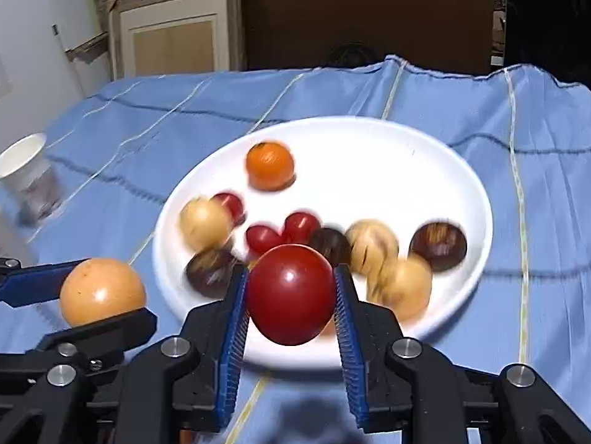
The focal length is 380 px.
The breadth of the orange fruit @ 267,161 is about 4 cm.
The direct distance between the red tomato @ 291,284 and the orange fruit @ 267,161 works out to 23 cm.
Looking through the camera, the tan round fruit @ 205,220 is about 28 cm away.
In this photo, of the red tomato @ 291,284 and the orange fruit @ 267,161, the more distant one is the orange fruit.
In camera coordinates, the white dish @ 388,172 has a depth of 34 cm.
